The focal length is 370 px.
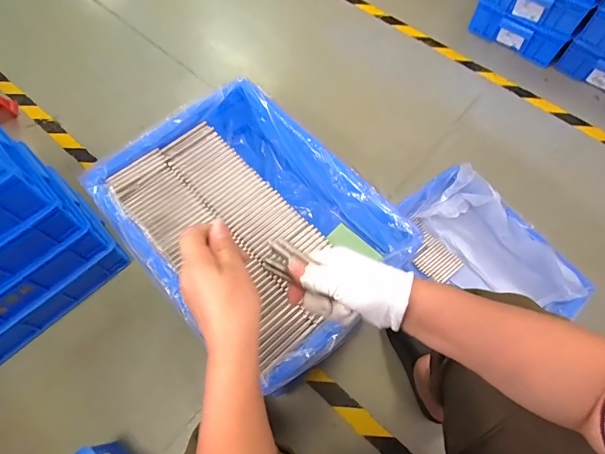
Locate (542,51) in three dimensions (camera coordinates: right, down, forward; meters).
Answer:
(0.722, -0.528, 1.124)

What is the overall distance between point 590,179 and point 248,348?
3.996ft

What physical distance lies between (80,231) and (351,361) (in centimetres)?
62.5

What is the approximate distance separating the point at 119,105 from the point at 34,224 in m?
0.601

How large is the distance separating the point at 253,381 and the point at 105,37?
1374mm

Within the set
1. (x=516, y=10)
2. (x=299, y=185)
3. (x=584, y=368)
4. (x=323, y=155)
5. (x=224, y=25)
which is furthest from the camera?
(x=224, y=25)

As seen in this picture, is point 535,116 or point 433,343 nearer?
point 433,343

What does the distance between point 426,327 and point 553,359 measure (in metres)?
0.107

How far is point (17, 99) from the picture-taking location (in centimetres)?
111.4

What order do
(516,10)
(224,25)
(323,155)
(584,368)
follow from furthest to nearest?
(224,25) > (516,10) > (323,155) > (584,368)

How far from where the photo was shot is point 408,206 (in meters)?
0.926

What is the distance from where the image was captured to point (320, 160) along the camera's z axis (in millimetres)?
565

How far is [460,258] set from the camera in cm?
90.9

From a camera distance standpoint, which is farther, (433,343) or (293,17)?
(293,17)

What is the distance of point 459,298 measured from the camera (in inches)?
13.55

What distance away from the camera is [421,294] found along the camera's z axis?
0.343m

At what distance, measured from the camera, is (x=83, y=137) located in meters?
1.104

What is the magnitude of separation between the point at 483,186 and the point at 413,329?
1.993 ft

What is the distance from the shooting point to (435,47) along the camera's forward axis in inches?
47.31

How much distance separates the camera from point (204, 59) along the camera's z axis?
4.060ft

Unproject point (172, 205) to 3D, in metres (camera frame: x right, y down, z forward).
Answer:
(-0.190, -0.032, 0.546)

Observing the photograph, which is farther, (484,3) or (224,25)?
(224,25)

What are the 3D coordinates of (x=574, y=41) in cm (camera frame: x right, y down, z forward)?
(77.2, -52.6, 105.6)
